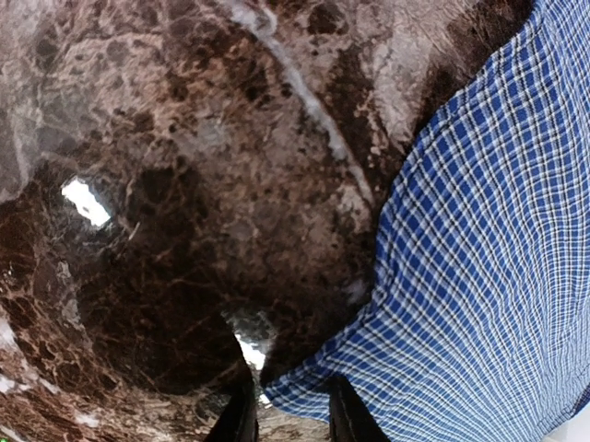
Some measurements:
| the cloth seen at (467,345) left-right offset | right 2.9 inches |
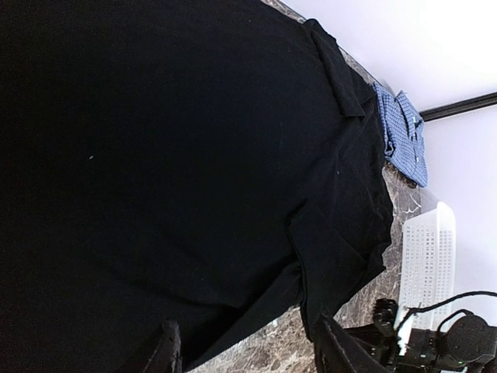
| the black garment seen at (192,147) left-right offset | left 2.1 inches |
